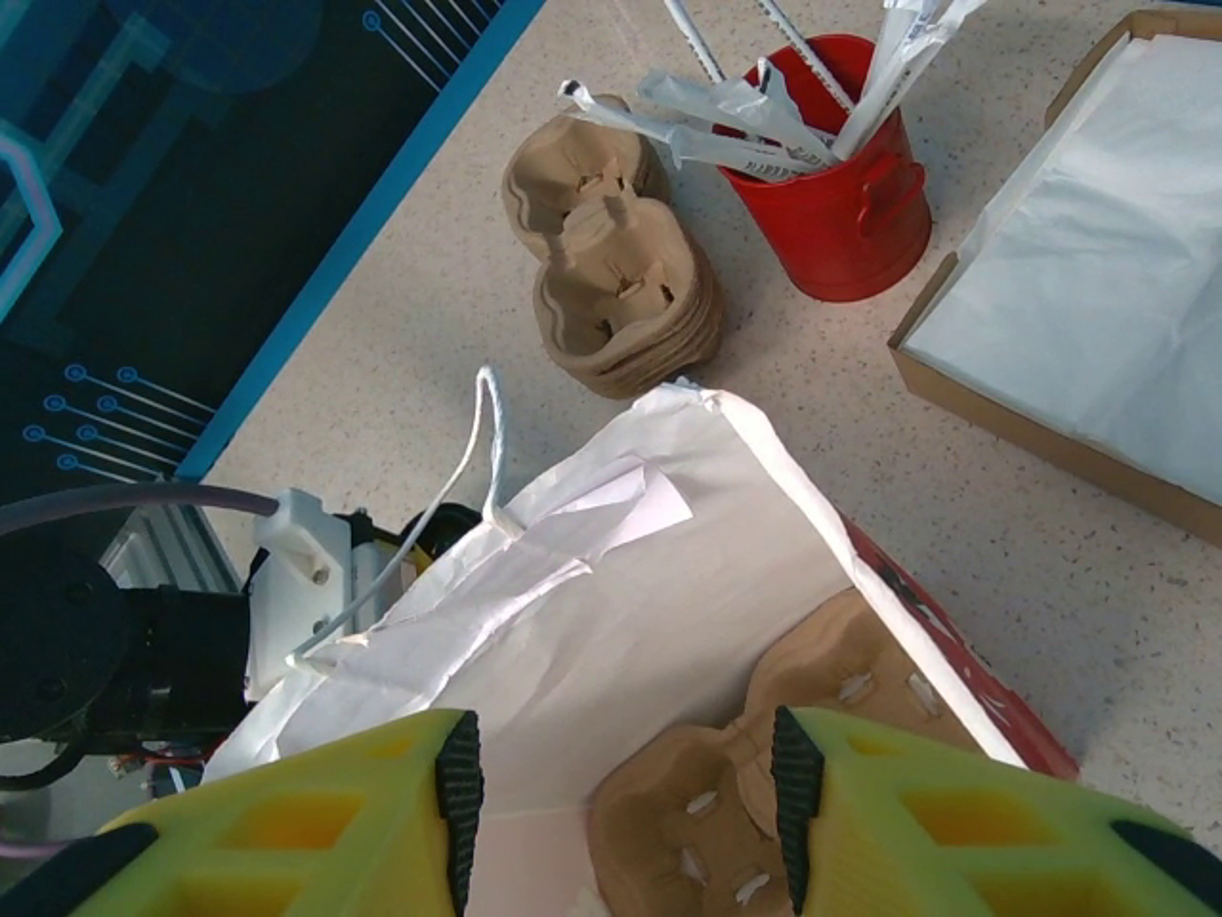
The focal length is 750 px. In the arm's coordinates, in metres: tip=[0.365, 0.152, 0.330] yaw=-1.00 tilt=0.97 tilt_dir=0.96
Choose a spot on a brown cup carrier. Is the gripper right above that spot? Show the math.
Brown cup carrier: at (684, 845)
Where the gripper would land: (951, 776)
Offset right in the picture ≈ -0.134 m
Offset up in the picture ≈ -0.031 m
Picture right, in the arm's axes = (cos(yaw), sin(yaw)) = (cos(-1.00), sin(-1.00)) = (0.540, -0.841)
Picture up, in the arm's axes = (-sin(yaw), cos(yaw)) = (0.841, 0.540)
Move = offset right × picture right + offset up × picture up = -0.134 × (0.540, -0.841) + (-0.031) × (0.841, 0.540) = (-0.098, 0.096) m
Target = tip + move = (0.365, 0.152) + (-0.098, 0.096) = (0.267, 0.248) m
Length of the move = √((-0.098)² + 0.096²) = 0.137 m
Lined up (within 0.02 m)? 0.137 ≥ 0.02, so no
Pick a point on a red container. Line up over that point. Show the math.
Red container: at (846, 228)
Where the gripper would land: (951, 776)
Offset right in the picture ≈ 0.003 m
Offset up in the picture ≈ 0.268 m
Picture right, in the arm's axes = (cos(yaw), sin(yaw)) = (cos(-1.00), sin(-1.00)) = (0.540, -0.841)
Picture up, in the arm's axes = (-sin(yaw), cos(yaw)) = (0.841, 0.540)
Move = offset right × picture right + offset up × picture up = 0.003 × (0.540, -0.841) + 0.268 × (0.841, 0.540) = (0.227, 0.142) m
Target = tip + move = (0.365, 0.152) + (0.227, 0.142) = (0.592, 0.294) m
Length of the move = √(0.227² + 0.142²) = 0.268 m
Lined up already (within 0.02 m)? 0.268 ≥ 0.02, so no
